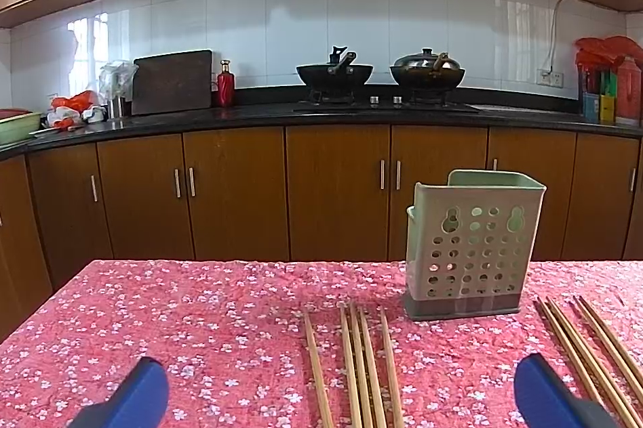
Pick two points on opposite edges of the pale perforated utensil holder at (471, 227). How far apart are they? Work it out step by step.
Actual size ≈ 15.4 cm
Opposite edges: (471, 316), (477, 170)
Size in the image = √((477 − 471)² + (316 − 170)²) = 146 px
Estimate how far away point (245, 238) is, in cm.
156.4
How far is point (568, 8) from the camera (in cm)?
178.2
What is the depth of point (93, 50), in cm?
174.5
